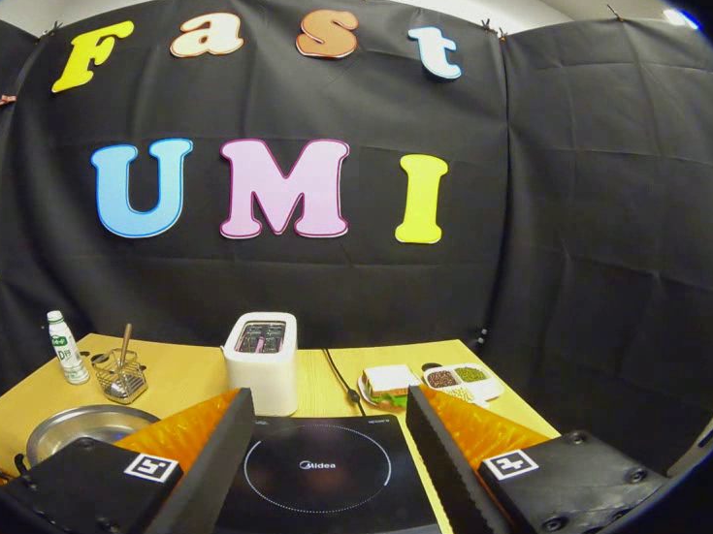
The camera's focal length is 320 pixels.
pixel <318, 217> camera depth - 893 mm.
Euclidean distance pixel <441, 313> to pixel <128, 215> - 1086 mm.
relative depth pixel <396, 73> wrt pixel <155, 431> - 800 mm.
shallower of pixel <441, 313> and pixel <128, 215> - Pixel <128, 215>.
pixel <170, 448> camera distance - 76 mm.
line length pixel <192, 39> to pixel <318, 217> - 853 mm.
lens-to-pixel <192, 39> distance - 656 mm.
